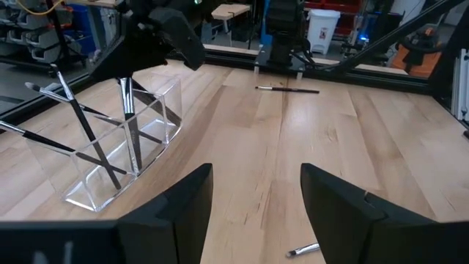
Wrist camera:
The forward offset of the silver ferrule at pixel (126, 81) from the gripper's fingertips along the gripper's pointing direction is 20 centimeters.
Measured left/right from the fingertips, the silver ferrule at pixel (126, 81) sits 15 centimeters to the left.
